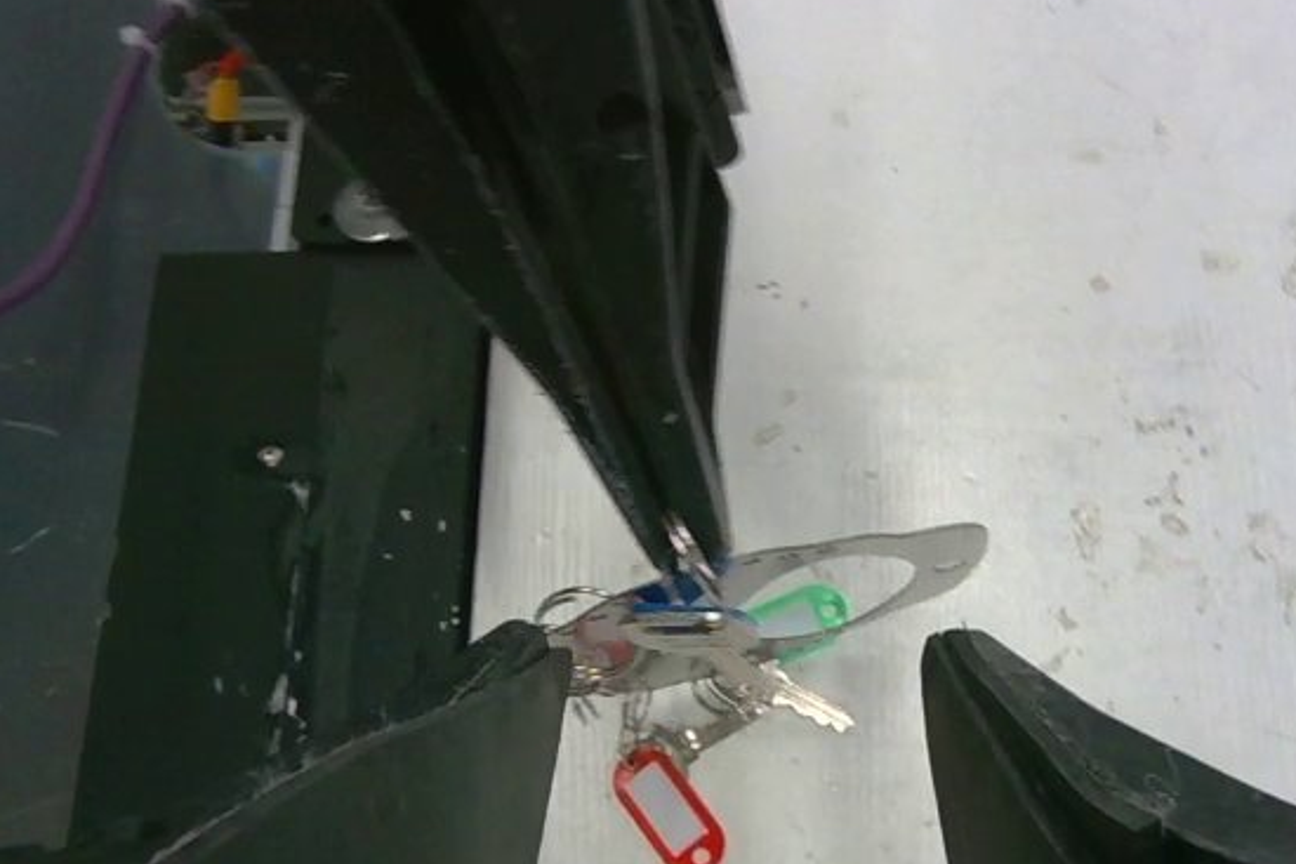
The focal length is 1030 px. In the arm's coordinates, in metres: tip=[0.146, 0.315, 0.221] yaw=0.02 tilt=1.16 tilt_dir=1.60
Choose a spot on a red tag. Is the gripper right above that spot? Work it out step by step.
Red tag: at (651, 787)
Spot straight below the gripper: (763, 752)
Gap right in the picture ≈ -0.039 m
Gap up in the picture ≈ -0.012 m
Picture right, in the arm's axes = (cos(yaw), sin(yaw)) = (cos(0.02), sin(0.02)) = (1.000, 0.020)
Picture up, in the arm's axes = (-sin(yaw), cos(yaw)) = (-0.020, 1.000)
Move = gap right × picture right + gap up × picture up = -0.039 × (1.000, 0.020) + (-0.012) × (-0.020, 1.000) = (-0.039, -0.013) m
Goal = tip + move = (0.146, 0.315) + (-0.039, -0.013) = (0.107, 0.302) m
Length of the move = √((-0.039)² + (-0.013)²) = 0.041 m
Lined up (within 0.02 m)? 0.041 ≥ 0.02, so no
